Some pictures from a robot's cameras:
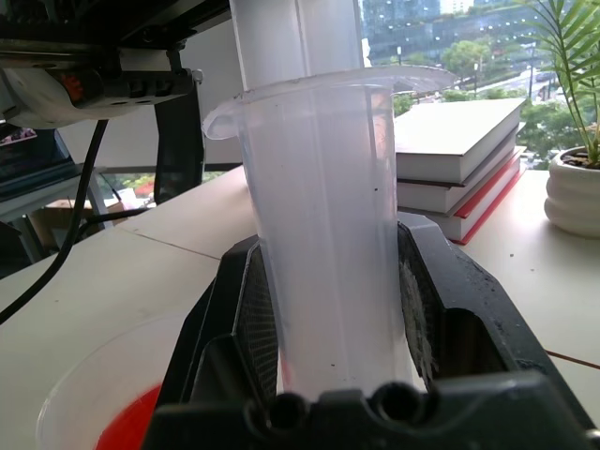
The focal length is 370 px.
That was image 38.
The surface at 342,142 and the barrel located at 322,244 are twenty-three millimetres apart.
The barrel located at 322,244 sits eighty-three millimetres from the camera.
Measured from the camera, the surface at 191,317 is sixty-nine millimetres away.
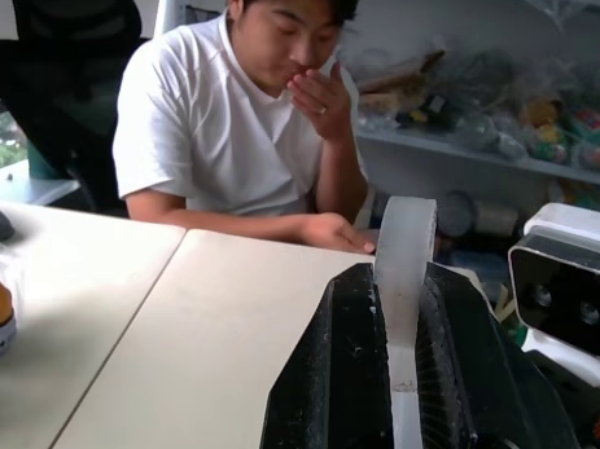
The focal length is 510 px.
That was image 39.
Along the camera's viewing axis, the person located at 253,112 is eight hundred eighty-five millimetres out.
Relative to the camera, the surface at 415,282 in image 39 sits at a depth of ninety millimetres.
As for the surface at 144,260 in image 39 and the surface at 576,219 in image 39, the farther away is the surface at 144,260 in image 39.
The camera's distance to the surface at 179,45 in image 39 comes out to eight hundred sixty millimetres.
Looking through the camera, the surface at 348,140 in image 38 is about seventy-eight millimetres away.
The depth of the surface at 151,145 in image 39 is eight hundred thirty-nine millimetres.
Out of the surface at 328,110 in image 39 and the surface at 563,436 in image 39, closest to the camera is the surface at 563,436 in image 39.
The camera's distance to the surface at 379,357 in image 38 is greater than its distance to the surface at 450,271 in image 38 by twenty-three millimetres.
